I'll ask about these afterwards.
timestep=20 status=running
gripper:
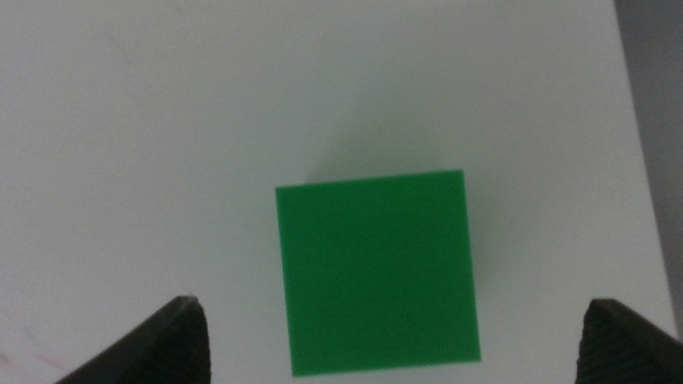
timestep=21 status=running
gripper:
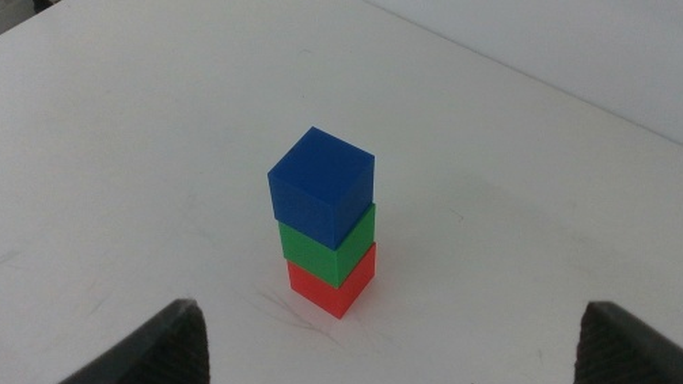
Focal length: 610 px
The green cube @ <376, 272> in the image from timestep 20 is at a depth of 6.1 in.
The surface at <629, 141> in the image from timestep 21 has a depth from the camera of 24.1 in.
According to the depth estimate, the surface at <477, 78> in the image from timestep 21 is 26.3 in from the camera.
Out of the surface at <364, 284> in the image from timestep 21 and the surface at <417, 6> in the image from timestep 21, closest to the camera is the surface at <364, 284> in the image from timestep 21.
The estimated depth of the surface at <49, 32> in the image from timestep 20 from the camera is 8.4 in.
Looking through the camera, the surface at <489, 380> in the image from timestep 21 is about 18.0 in away.
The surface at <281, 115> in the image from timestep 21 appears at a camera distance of 24.7 in.
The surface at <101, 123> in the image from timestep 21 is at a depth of 24.2 in.
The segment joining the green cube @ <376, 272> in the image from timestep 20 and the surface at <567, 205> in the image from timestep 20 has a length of 3.2 in.
